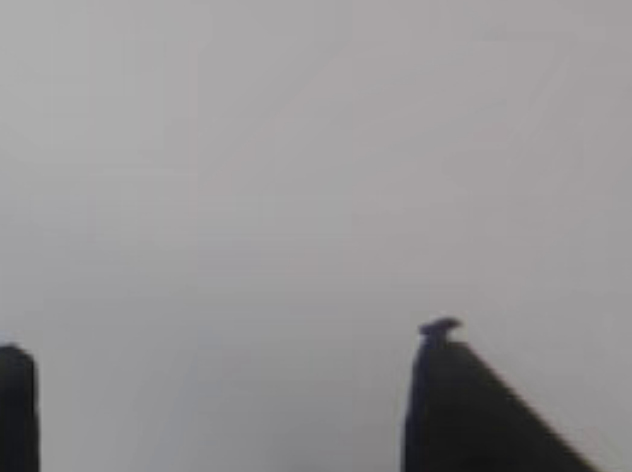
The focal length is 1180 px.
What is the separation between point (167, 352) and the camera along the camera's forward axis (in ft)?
1.044

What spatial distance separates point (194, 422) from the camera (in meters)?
0.319

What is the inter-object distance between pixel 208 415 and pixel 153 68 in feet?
0.308

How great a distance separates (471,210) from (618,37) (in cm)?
6.2

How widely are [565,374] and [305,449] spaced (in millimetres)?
71

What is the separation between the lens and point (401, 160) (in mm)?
322

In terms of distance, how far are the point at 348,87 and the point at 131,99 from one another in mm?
59

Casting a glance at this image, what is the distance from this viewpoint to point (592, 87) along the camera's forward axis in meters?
0.326

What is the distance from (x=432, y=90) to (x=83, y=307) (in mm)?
111

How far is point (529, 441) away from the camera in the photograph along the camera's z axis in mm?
101

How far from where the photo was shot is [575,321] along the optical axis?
327 mm

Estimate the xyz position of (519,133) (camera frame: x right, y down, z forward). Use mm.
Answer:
(54, -28, 325)

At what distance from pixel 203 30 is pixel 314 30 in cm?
3.0

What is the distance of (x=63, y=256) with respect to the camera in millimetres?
316

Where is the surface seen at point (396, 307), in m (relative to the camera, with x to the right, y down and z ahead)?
(0.021, 0.019, 0.323)

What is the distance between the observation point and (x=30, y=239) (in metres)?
0.315

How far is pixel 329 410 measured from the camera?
0.322 m

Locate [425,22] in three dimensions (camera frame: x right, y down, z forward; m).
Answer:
(0.030, -0.058, 0.323)
